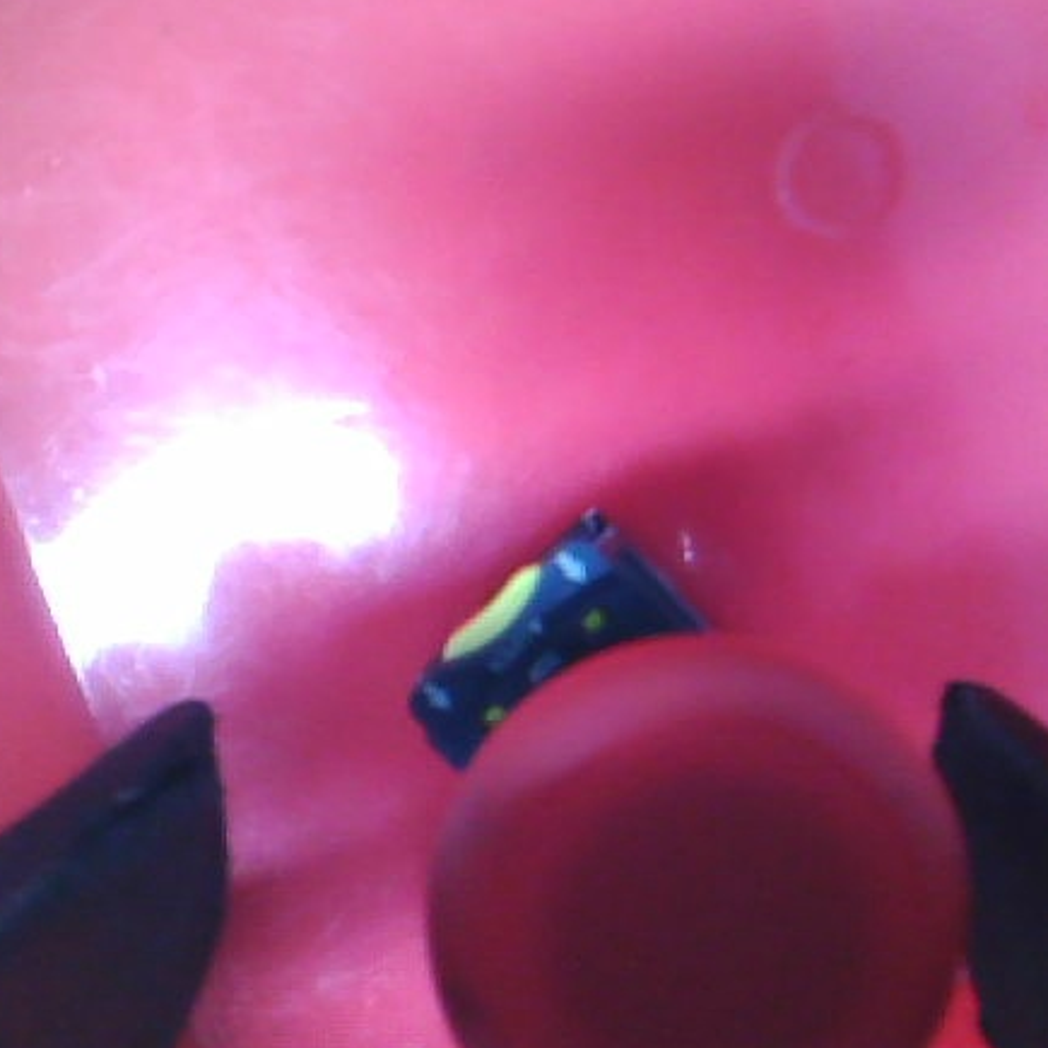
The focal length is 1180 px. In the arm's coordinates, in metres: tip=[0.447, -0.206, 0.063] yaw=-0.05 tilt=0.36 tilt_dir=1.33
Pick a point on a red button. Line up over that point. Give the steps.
Red button: pixel (687, 863)
Spot straight below the gripper: (603, 786)
Gap right in the picture: about 0.003 m
Gap up in the picture: about 0.004 m
Picture right, in the arm's axes = (cos(yaw), sin(yaw)) = (cos(-0.05), sin(-0.05)) = (0.999, -0.050)
Picture up, in the arm's axes = (-sin(yaw), cos(yaw)) = (0.050, 0.999)
Move = gap right * picture right + gap up * picture up = 0.003 * (0.999, -0.050) + 0.004 * (0.050, 0.999) = (0.003, 0.004) m
Goal = tip + move = (0.447, -0.206) + (0.003, 0.004) = (0.450, -0.202) m
Length of the move = sqrt(0.003^2 + 0.004^2) = 0.005 m
Lined up before the move (within 0.02 m)? 0.005 < 0.02, so yes
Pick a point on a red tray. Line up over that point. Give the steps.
Red tray: pixel (533, 225)
Spot straight below the gripper: (603, 786)
Gap right in the picture: about -0.005 m
Gap up in the picture: about 0.063 m
Picture right, in the arm's axes = (cos(yaw), sin(yaw)) = (cos(-0.05), sin(-0.05)) = (0.999, -0.050)
Picture up, in the arm's axes = (-sin(yaw), cos(yaw)) = (0.050, 0.999)
Move = gap right * picture right + gap up * picture up = -0.005 * (0.999, -0.050) + 0.063 * (0.050, 0.999) = (-0.002, 0.063) m
Goal = tip + move = (0.447, -0.206) + (-0.002, 0.063) = (0.445, -0.143) m
Length of the move = sqrt((-0.002)^2 + 0.063^2) = 0.063 m
Lined up before the move (within 0.02 m)? 0.063 >= 0.02, so no
